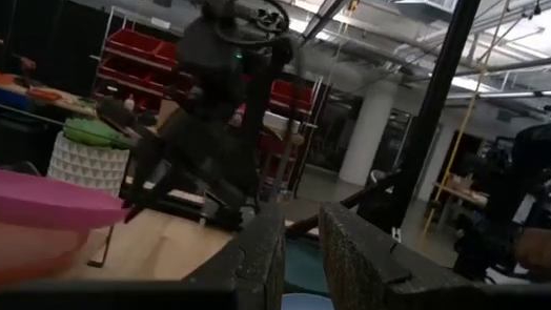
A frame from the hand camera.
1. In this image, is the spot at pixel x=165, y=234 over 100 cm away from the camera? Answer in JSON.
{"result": false}
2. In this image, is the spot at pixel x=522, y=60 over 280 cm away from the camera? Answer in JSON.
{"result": true}
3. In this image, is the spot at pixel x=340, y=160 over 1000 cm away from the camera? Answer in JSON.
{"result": false}
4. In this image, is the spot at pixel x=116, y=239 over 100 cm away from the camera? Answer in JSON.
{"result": false}
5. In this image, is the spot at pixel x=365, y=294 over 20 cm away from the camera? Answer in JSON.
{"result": false}
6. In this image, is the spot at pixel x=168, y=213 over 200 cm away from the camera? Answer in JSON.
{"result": false}
